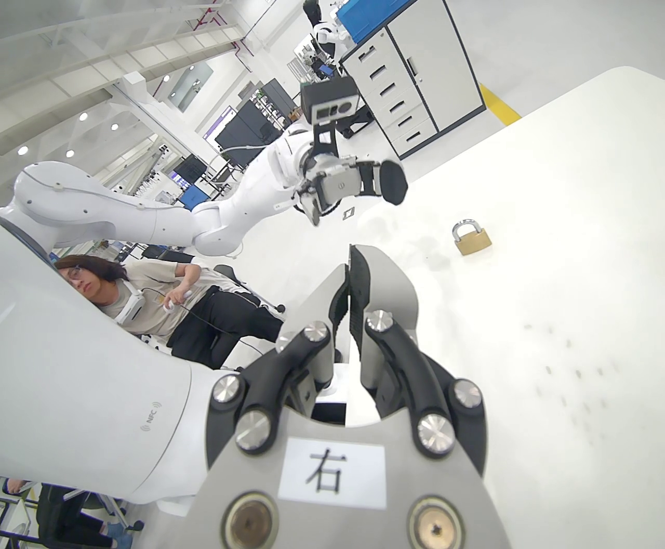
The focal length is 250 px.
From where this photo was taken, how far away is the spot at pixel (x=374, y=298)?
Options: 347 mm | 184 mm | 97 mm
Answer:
97 mm
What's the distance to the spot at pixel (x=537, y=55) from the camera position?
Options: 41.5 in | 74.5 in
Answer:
74.5 in
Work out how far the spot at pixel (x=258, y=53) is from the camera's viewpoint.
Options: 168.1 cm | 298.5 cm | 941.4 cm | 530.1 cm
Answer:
530.1 cm
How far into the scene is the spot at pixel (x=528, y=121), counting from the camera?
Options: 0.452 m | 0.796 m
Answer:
0.452 m
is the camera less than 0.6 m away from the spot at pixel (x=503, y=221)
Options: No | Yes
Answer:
Yes
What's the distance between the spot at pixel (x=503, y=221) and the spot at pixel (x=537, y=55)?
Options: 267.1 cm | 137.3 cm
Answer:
267.1 cm
